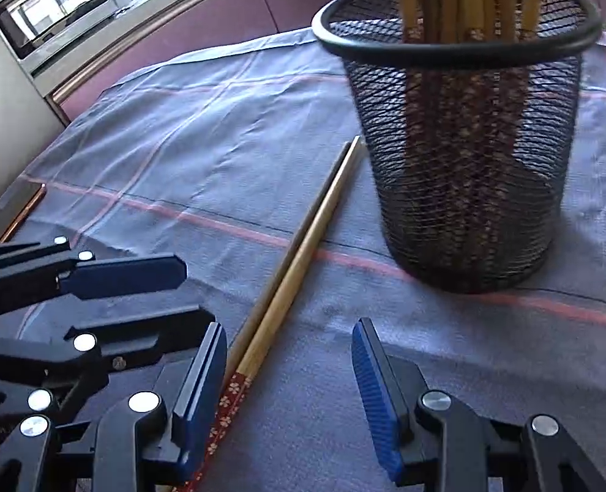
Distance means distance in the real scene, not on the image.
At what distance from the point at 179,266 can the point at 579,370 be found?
0.172m

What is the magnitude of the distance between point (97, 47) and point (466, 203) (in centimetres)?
79.2

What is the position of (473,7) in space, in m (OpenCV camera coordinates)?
(0.060, -0.081, 0.100)

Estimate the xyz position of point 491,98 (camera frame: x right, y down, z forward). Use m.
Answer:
(0.044, -0.034, 0.074)

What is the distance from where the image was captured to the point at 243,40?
3.108ft

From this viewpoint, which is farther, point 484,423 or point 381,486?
point 381,486

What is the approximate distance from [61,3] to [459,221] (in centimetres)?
99.7

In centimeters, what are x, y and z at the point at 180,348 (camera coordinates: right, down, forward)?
(-4.5, 3.8, 13.1)

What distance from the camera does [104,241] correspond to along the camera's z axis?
0.230 metres

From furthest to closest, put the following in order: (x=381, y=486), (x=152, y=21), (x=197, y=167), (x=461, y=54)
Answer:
(x=152, y=21) > (x=197, y=167) > (x=381, y=486) > (x=461, y=54)

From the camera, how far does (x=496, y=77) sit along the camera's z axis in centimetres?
7.0

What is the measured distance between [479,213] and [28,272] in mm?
181

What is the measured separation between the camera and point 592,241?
124 mm

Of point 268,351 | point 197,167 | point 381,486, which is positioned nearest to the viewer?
point 381,486

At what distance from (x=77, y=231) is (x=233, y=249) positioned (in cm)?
14.9

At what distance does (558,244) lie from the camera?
0.131 m

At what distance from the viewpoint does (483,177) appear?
95 millimetres

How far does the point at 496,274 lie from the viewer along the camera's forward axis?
12.5cm

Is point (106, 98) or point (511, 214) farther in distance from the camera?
point (106, 98)

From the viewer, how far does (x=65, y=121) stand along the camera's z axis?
0.603 metres

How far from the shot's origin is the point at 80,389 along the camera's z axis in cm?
9.6

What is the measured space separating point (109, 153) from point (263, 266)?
24.5 centimetres

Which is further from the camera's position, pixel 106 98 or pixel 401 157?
pixel 106 98
